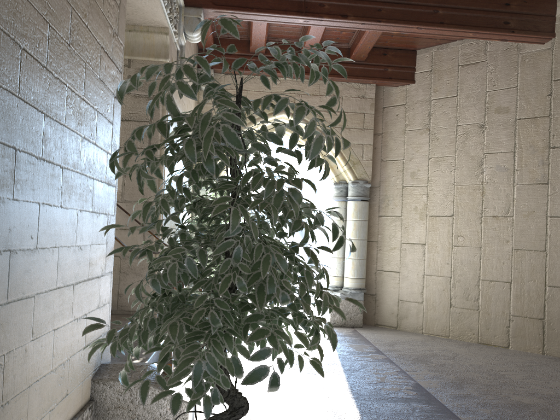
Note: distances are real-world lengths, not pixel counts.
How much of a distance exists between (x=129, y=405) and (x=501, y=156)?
4.51 m

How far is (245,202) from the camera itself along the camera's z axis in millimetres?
1319

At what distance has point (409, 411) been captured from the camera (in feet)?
9.75

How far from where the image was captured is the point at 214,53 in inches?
219

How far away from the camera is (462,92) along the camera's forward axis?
212 inches

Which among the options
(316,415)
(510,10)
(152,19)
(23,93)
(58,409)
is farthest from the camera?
(510,10)

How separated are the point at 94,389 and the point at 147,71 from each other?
4.50ft

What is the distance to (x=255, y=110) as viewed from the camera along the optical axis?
4.26ft

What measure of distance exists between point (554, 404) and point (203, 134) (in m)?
3.21

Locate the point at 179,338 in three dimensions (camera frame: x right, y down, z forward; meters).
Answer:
(-0.26, 0.27, 1.26)

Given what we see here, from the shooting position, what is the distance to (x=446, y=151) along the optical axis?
548 centimetres

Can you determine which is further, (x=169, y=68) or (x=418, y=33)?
(x=418, y=33)

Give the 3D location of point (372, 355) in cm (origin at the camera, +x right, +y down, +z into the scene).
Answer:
(84, 112, 442)

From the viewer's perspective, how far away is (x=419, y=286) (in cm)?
562

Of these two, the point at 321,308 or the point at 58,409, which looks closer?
the point at 321,308

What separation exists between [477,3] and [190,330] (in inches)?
167

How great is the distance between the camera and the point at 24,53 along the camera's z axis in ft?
4.31

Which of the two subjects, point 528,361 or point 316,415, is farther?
point 528,361

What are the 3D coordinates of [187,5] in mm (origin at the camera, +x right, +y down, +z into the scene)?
(-777, -1911, 4082)

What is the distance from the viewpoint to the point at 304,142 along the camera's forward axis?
595cm

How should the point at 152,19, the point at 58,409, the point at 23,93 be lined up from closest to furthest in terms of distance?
the point at 23,93, the point at 58,409, the point at 152,19

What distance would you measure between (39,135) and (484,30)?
409 centimetres

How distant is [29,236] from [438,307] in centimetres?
485
